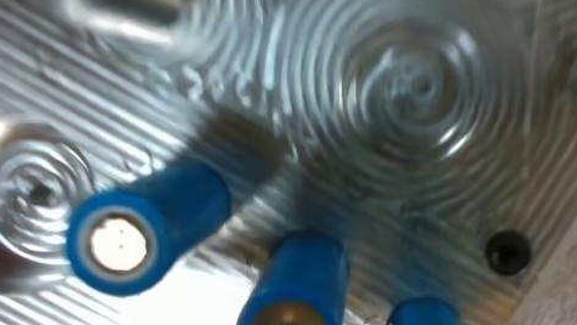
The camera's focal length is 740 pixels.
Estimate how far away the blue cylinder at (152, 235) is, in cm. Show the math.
Actual size ≈ 1.7 cm
Edges: (132, 182), (166, 272)
Size in pixels = sqrt((166 - 132)^2 + (272 - 182)^2) = 96 px
Depth = focal length * actual size / size in pixels = 740 * 1.7 / 96 = 13.1 cm
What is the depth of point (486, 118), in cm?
15.9
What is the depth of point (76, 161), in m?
0.16
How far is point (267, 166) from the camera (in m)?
0.16
